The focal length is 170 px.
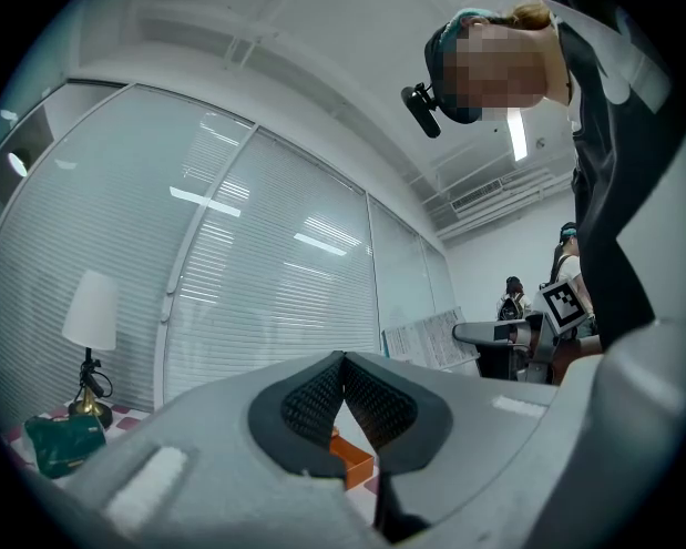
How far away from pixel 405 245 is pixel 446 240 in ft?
7.044

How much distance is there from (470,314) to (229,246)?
11.075ft

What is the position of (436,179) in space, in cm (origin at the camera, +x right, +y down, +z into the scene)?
(163.8, -166.3, 247.3)

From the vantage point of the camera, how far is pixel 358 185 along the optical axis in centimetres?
145.3

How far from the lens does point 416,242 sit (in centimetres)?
207.3

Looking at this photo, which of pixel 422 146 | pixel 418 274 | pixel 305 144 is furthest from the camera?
pixel 422 146

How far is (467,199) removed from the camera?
2500mm

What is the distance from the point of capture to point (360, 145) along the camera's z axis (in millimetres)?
1902

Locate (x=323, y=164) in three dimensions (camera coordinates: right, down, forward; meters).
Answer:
(-0.161, -0.905, 1.219)

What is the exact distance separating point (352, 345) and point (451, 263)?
303.6 centimetres

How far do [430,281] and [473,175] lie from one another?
239.5 centimetres

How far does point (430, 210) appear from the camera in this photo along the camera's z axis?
313.5 centimetres

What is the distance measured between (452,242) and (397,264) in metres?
2.477

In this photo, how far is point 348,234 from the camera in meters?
1.176

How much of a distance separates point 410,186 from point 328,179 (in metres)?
2.209

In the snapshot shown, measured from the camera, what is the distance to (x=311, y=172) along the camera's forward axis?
3.677ft

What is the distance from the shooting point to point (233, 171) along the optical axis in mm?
699

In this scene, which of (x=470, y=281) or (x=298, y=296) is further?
(x=470, y=281)

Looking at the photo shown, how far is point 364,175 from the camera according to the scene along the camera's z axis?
1.641 meters

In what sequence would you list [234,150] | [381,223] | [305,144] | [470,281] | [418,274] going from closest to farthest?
[234,150] < [305,144] < [381,223] < [418,274] < [470,281]

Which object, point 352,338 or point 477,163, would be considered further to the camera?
point 477,163

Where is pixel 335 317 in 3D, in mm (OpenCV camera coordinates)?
(-42, 236, 890)
